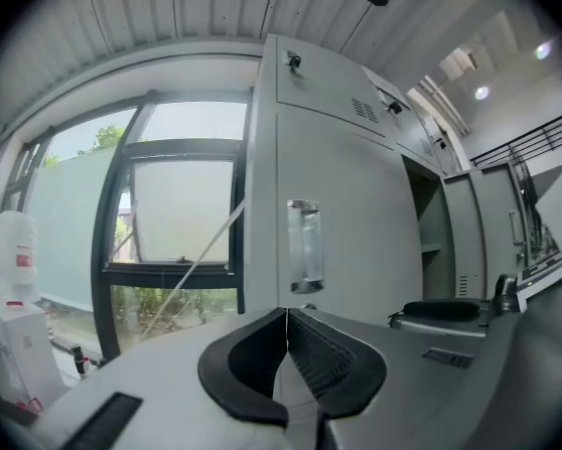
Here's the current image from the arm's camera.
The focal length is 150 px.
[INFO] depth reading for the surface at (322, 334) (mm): 64
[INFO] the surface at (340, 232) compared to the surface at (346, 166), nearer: surface at (340, 232)
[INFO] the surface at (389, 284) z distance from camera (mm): 194
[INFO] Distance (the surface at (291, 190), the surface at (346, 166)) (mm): 108
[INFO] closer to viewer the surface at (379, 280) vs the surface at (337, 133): surface at (379, 280)
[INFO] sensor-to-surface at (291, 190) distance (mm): 183
